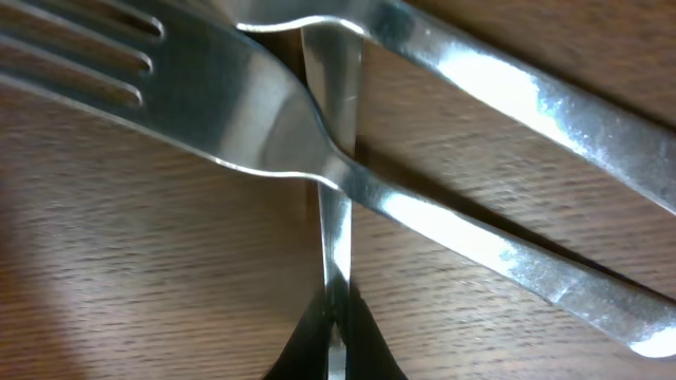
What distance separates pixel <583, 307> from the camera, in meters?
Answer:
0.098
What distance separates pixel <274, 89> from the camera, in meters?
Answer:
0.071
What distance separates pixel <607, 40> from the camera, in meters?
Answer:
0.068
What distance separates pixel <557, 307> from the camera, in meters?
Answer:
0.098
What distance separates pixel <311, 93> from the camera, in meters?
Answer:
0.073
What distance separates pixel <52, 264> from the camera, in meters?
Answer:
0.087
